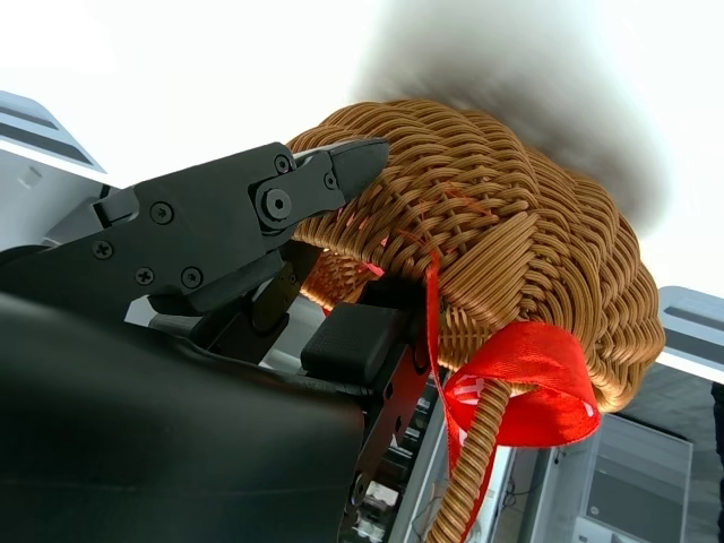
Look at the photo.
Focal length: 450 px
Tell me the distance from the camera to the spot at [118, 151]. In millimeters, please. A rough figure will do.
365
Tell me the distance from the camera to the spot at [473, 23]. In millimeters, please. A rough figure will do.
163
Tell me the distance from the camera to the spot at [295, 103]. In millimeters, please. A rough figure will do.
238
